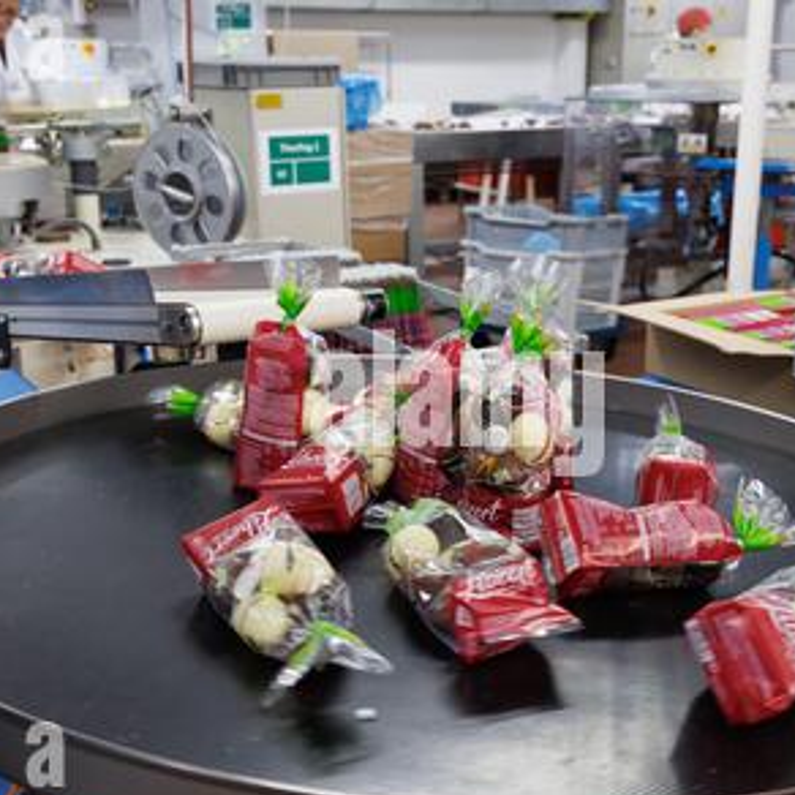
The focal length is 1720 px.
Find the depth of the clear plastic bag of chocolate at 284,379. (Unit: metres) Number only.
1.538
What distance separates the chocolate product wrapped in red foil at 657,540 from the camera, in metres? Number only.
1.349
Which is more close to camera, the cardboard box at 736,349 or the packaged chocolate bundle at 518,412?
packaged chocolate bundle
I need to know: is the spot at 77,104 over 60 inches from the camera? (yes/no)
yes
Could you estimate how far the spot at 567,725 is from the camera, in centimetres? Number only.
122.3
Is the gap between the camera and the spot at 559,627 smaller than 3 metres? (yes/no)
yes
